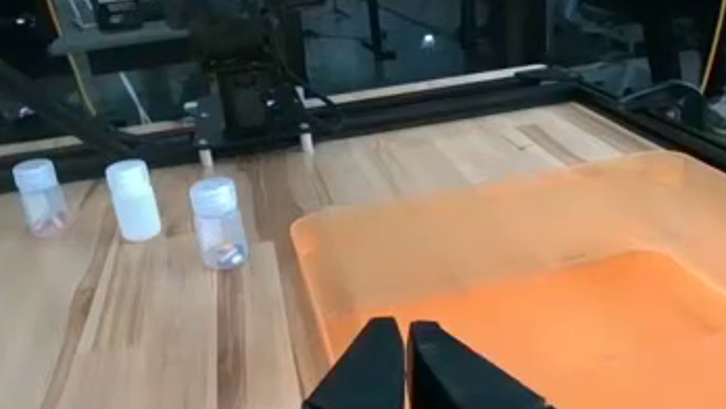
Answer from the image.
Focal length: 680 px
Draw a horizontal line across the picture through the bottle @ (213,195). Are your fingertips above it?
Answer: No.
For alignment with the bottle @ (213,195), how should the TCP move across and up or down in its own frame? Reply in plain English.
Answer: Move the gripper 0.104 m left and 0.088 m down.
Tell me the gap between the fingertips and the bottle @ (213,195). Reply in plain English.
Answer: 0.385 m in a straight line.
